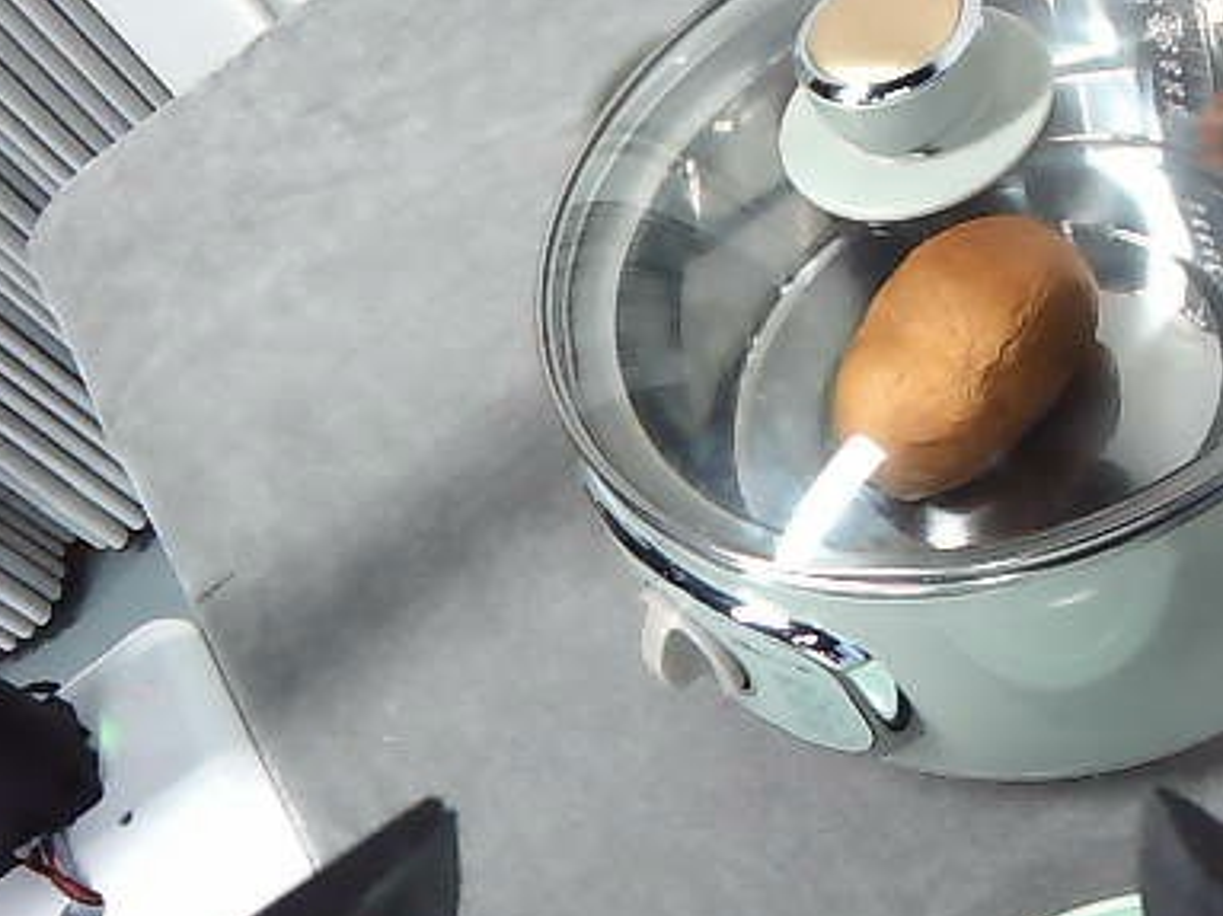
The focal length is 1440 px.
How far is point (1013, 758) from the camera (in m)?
0.392
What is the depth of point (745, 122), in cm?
45.5
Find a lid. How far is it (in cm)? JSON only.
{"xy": [1144, 62], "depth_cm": 43.0}
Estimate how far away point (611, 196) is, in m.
0.440
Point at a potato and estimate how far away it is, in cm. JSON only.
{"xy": [969, 343], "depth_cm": 40.2}
